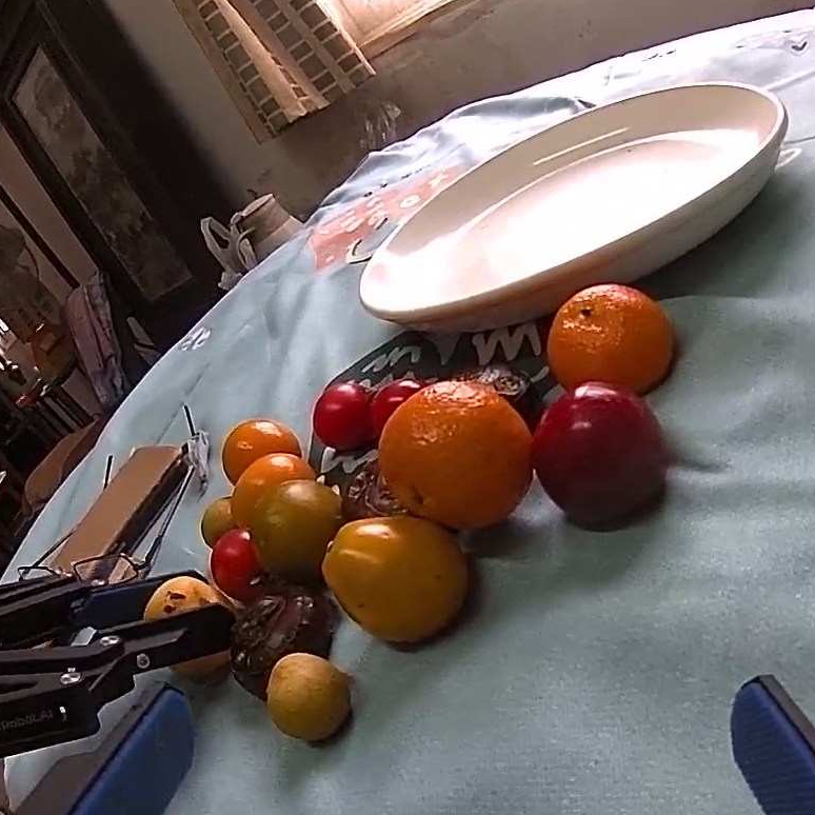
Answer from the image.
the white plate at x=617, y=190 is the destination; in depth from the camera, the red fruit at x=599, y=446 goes farther
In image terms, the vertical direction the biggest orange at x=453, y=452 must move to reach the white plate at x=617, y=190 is up.
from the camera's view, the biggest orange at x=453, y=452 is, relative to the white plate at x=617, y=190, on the left.
